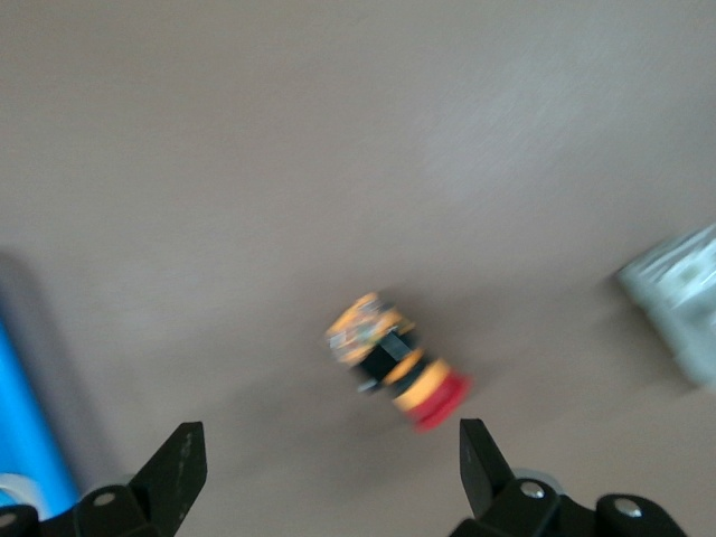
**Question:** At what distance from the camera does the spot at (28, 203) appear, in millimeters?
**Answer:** about 281 millimeters

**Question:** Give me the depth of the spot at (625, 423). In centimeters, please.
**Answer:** about 24.5 centimeters

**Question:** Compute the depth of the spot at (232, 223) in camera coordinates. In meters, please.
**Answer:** about 0.264 meters

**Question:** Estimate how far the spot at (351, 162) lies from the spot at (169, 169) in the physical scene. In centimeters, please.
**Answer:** about 11.4 centimeters

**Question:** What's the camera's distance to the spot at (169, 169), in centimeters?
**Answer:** about 26.6 centimeters

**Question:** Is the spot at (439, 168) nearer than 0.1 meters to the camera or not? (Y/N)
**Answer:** N

